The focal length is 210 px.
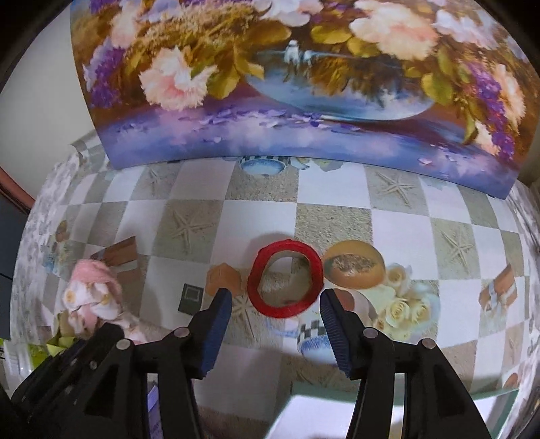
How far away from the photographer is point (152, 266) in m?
0.170

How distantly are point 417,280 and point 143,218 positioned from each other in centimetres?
27.1

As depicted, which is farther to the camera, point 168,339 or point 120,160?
point 120,160

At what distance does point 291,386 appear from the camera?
120 mm

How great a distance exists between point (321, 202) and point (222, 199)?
90mm

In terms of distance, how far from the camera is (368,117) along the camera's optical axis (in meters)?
0.148

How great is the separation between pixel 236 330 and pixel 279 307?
0.123 ft

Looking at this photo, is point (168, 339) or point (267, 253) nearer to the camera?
point (168, 339)

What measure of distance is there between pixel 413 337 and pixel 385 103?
0.197 metres

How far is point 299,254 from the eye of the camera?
160 mm

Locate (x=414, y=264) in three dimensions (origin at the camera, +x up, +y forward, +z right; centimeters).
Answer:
(-2.3, 14.6, 11.9)

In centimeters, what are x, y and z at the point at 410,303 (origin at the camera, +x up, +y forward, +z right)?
(-5.3, 13.5, 11.1)

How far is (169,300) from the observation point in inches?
6.17

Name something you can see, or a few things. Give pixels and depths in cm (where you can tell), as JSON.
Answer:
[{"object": "red fabric ring", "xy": [285, 279]}, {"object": "large flower painting", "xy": [304, 84], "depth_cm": 13.6}]

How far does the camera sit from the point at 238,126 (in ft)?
0.577

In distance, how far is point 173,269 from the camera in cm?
16.6

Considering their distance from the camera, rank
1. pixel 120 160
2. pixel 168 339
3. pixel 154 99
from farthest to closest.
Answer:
pixel 120 160 → pixel 154 99 → pixel 168 339

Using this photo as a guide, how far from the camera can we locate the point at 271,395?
122 mm
